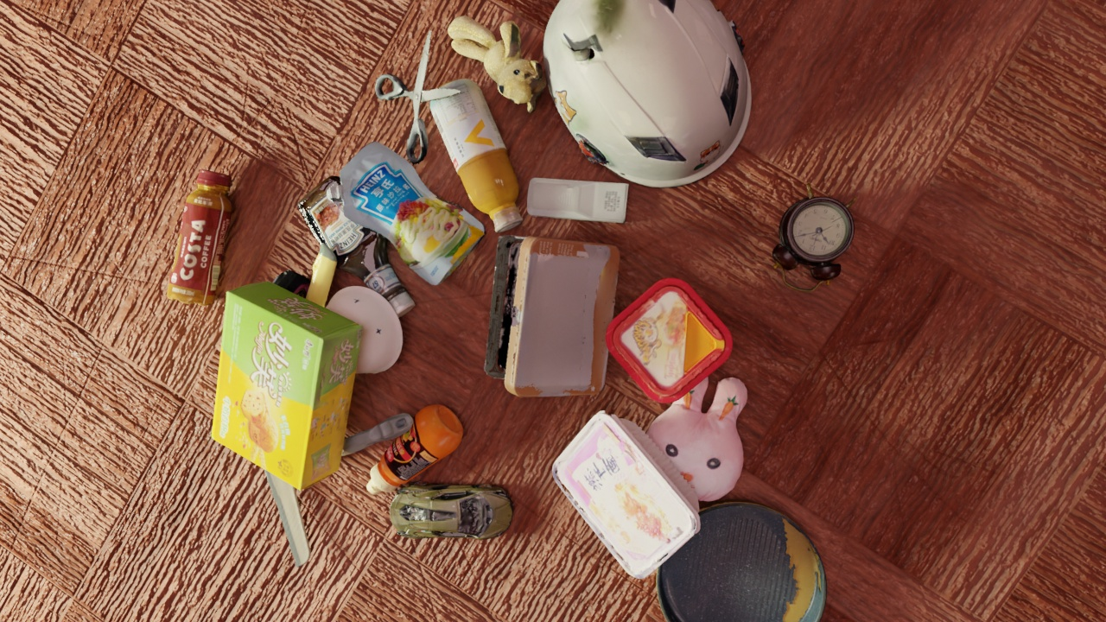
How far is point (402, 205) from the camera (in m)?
0.98
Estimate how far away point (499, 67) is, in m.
0.93
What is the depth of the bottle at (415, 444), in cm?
100.9
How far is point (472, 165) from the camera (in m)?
0.95
